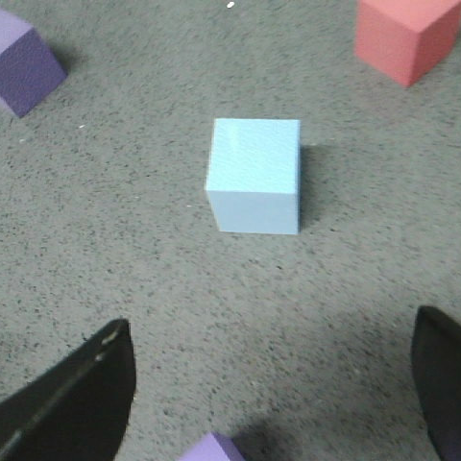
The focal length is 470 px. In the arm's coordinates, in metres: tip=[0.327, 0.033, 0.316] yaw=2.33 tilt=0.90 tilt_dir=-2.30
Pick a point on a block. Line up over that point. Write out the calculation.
Block: pixel (10, 64)
Going straight down, the gripper lands at: (315, 442)
Error right in the image ≈ -0.235 m
Error up in the image ≈ 0.284 m
Image right, in the arm's axes = (cos(yaw), sin(yaw)) = (cos(2.33), sin(2.33)) = (-0.688, 0.725)
Image up, in the arm's axes = (-sin(yaw), cos(yaw)) = (-0.725, -0.688)
Move = error right × image right + error up × image up = -0.235 × (-0.688, 0.725) + 0.284 × (-0.725, -0.688) = (-0.044, -0.366) m
New position = tip + move = (0.327, 0.033) + (-0.044, -0.366) = (0.283, -0.333) m
Distance to move = √((-0.044)² + (-0.366)²) = 0.369 m
Lined up to begin with (within 0.02 m)? 0.369 ≥ 0.02, so no
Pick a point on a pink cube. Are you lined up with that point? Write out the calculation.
Pink cube: pixel (402, 36)
Going straight down, the gripper lands at: (315, 442)
Error right in the image ≈ 0.087 m
Error up in the image ≈ 0.284 m
Image right, in the arm's axes = (cos(yaw), sin(yaw)) = (cos(2.33), sin(2.33)) = (-0.688, 0.725)
Image up, in the arm's axes = (-sin(yaw), cos(yaw)) = (-0.725, -0.688)
Move = error right × image right + error up × image up = 0.087 × (-0.688, 0.725) + 0.284 × (-0.725, -0.688) = (-0.266, -0.132) m
New position = tip + move = (0.327, 0.033) + (-0.266, -0.132) = (0.061, -0.099) m
Distance to move = √((-0.266)² + (-0.132)²) = 0.297 m
Lined up (within 0.02 m)? 0.297 ≥ 0.02, so no
